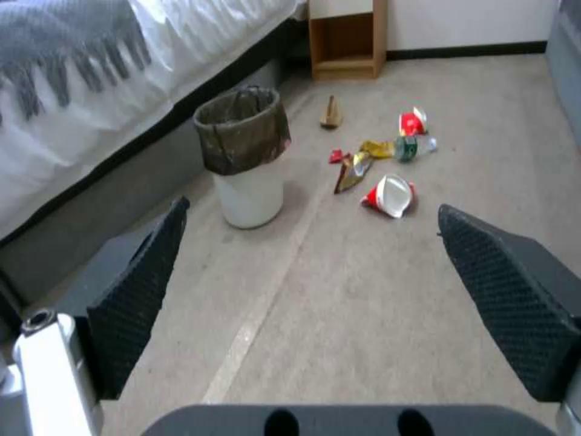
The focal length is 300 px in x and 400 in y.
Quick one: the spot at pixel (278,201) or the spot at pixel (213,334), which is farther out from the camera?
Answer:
the spot at pixel (278,201)
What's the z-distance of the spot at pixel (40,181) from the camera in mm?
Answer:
674 mm
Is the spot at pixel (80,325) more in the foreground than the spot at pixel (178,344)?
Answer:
yes
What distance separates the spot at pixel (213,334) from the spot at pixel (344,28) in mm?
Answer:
1687 mm
